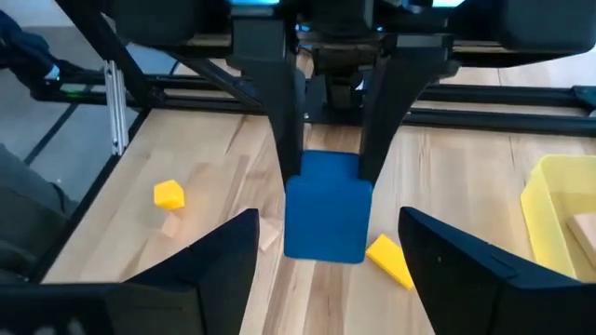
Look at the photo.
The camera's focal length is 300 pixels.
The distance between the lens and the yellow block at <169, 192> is 16 inches.
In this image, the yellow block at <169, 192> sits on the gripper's left.
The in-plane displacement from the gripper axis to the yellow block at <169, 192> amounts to 8 inches to the left and 5 inches down.
